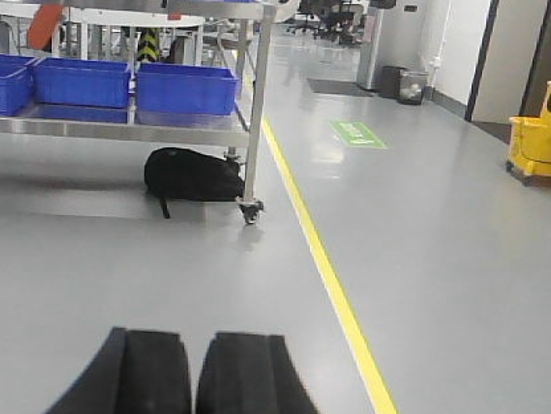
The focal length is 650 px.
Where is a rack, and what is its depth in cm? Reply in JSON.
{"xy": [235, 132], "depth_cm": 246.8}
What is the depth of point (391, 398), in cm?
167.4
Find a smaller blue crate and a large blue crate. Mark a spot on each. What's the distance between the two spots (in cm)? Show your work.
Smaller blue crate: at (167, 88), depth ≈ 273.0 cm
Large blue crate: at (90, 82), depth ≈ 271.8 cm
Offset in the image plane ≈ 32.0 cm
Depth offset = 273.0 − 271.8 = 1.2 cm
Distance = √(offset in the image plane² + depth offset²) = √(32.0² + 1.2²) = 32.0 cm
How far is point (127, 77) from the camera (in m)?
2.854
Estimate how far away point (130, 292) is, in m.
2.050
